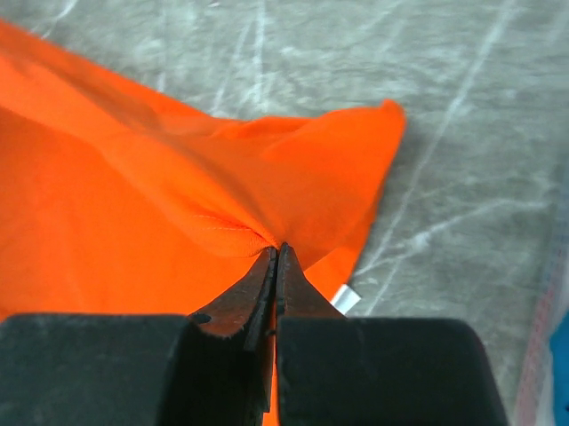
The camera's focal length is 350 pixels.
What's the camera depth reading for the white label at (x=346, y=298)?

Around 317 mm

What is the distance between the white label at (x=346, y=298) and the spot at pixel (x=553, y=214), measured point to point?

Around 188 mm

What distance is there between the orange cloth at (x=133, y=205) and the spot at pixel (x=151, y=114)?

Around 92 mm

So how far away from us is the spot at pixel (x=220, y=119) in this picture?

Around 325 mm

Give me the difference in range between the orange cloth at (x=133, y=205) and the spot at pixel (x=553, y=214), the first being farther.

Around 57 mm

